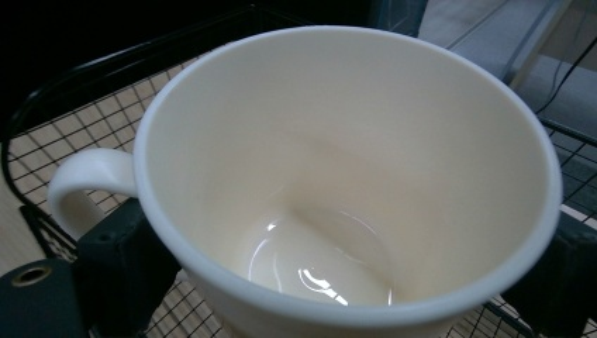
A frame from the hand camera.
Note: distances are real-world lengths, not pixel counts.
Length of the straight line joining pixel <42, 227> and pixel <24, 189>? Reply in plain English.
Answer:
In the real scene, pixel <42, 227> and pixel <24, 189> are separated by 18.9 cm, point to point.
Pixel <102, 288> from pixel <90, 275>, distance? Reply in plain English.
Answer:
Pixel <90, 275> lies at a distance from pixel <102, 288> of about 0.4 cm.
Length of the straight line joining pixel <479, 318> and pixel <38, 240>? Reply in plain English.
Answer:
The 3D distance between pixel <479, 318> and pixel <38, 240> comes to 30.6 cm.
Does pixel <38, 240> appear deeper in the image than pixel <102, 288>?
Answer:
Yes
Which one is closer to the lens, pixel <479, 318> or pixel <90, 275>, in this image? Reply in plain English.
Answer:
Depth-wise, of pixel <479, 318> and pixel <90, 275>, the nearer is pixel <90, 275>.
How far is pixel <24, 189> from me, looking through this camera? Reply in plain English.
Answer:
As far as I can tell, pixel <24, 189> is 32.4 cm from the camera.
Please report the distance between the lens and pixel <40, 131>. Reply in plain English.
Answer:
The depth of pixel <40, 131> is 37.9 cm.
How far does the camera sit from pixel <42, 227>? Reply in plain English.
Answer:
Pixel <42, 227> sits 19.0 cm from the camera.
